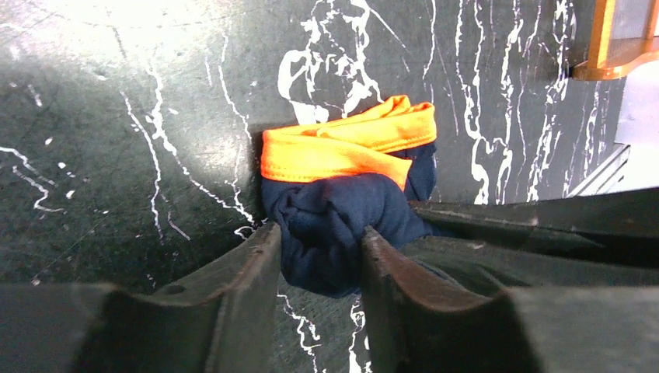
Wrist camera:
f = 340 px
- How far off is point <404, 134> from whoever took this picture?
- About 6.6 in.
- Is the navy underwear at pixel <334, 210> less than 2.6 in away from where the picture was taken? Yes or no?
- No.
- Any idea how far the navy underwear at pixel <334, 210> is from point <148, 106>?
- About 3.0 in.
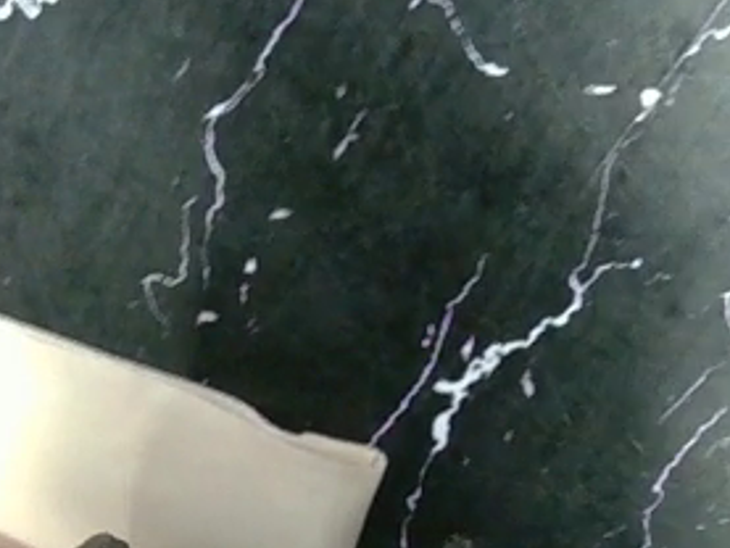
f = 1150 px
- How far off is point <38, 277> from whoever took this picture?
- About 5.9 in.
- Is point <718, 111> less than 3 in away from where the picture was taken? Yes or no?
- No.
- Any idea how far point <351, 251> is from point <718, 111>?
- About 1.8 in.
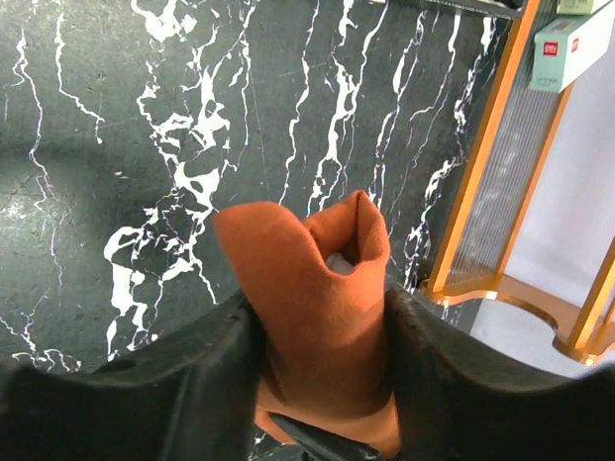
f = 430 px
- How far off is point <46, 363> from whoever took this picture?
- About 8.7 in.
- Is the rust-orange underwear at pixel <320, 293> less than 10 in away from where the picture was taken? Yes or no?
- Yes.
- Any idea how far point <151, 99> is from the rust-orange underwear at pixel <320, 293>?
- About 5.9 in.
